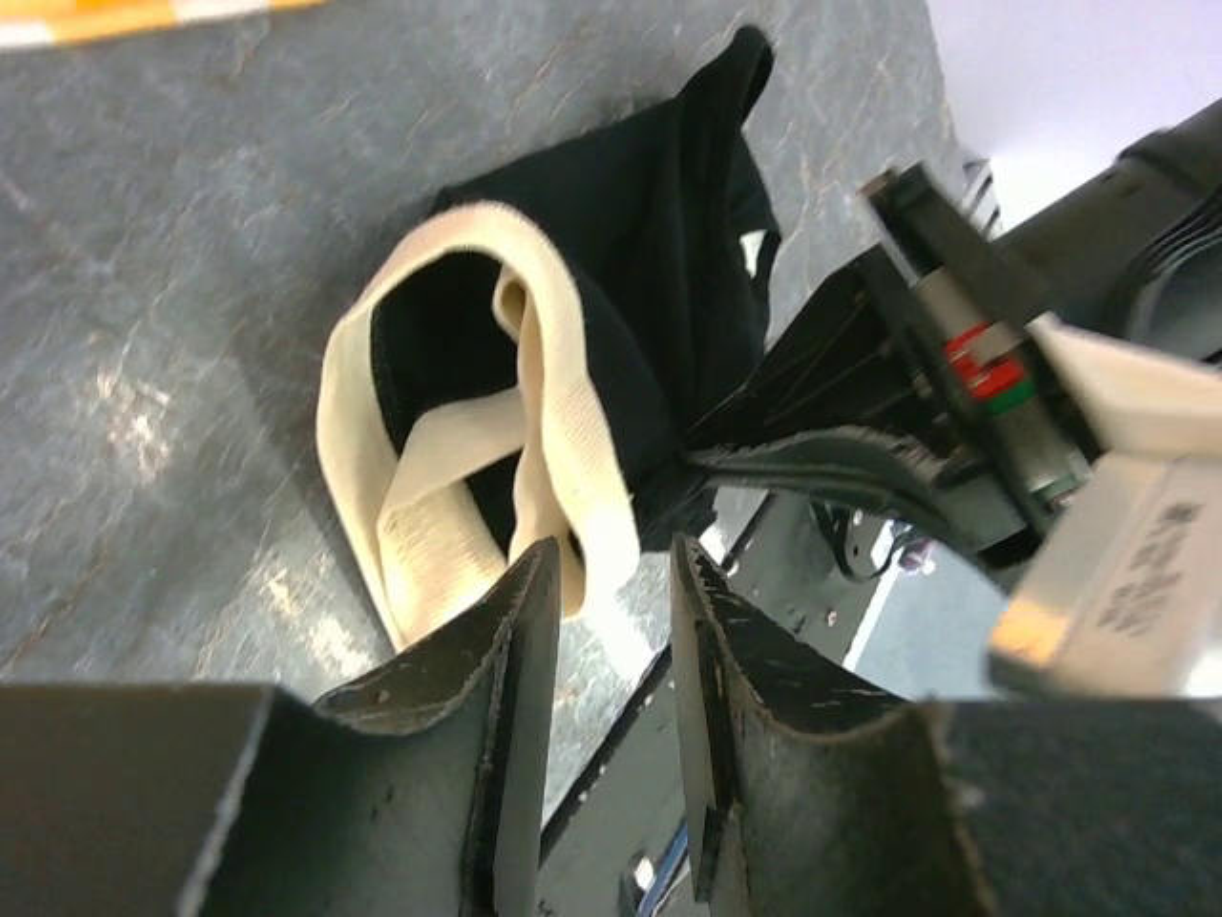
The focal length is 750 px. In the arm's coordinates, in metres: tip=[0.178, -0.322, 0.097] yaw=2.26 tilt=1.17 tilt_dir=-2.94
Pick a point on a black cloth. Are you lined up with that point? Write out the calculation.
Black cloth: at (646, 201)
Going straight down, the gripper lands at: (613, 555)
Offset right in the picture: about 0.092 m
Offset up in the picture: about 0.123 m
Picture right, in the arm's axes = (cos(yaw), sin(yaw)) = (cos(2.26), sin(2.26)) = (-0.636, 0.772)
Picture up, in the arm's axes = (-sin(yaw), cos(yaw)) = (-0.772, -0.636)
Move = offset right * picture right + offset up * picture up = 0.092 * (-0.636, 0.772) + 0.123 * (-0.772, -0.636) = (-0.153, -0.007) m
Goal = tip + move = (0.178, -0.322) + (-0.153, -0.007) = (0.025, -0.329) m
Length of the move = sqrt((-0.153)^2 + (-0.007)^2) = 0.153 m
Lined up (within 0.02 m)? 0.153 >= 0.02, so no
